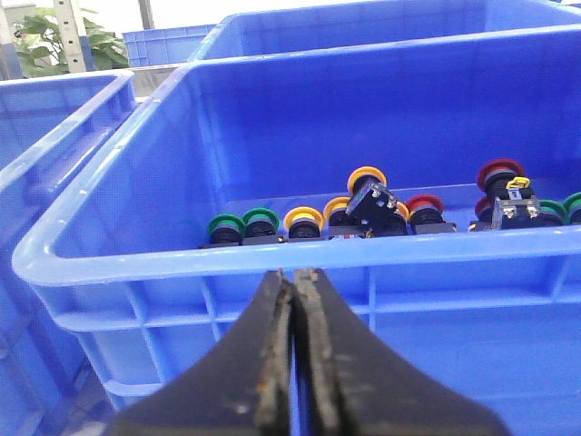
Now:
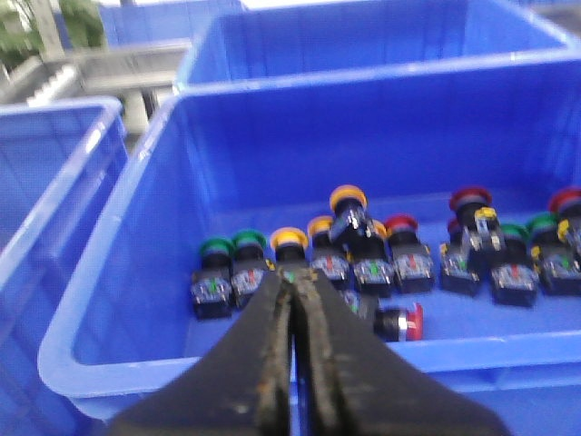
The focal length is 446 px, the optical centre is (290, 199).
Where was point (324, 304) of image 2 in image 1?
on the gripper
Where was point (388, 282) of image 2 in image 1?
hidden
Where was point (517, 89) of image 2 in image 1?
[545, 62]
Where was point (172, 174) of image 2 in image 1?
[183, 140]
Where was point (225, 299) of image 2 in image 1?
hidden
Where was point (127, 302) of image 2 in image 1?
[124, 235]
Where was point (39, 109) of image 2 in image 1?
[48, 79]
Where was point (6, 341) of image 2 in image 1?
out of view
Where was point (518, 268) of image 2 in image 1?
hidden
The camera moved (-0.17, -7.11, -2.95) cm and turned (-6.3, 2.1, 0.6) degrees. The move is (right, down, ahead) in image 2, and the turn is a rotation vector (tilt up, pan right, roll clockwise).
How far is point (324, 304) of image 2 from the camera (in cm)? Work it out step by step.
Same point in image 1: it moves with the camera, so can't triangulate
Depth by eye ≈ 9.6 cm
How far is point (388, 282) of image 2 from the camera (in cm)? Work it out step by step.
Same point in image 1: hidden, so can't triangulate
Depth by eye ≈ 40.8 cm
